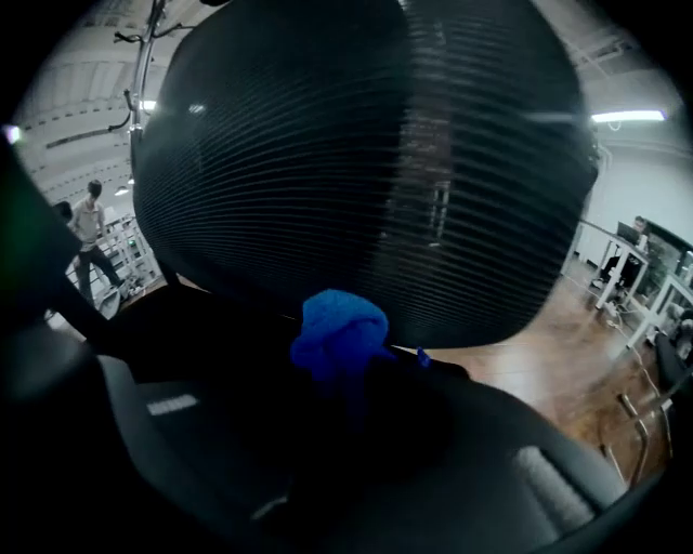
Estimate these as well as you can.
How much distance separates the camera from the surface at column 487, row 374? 513 millimetres.
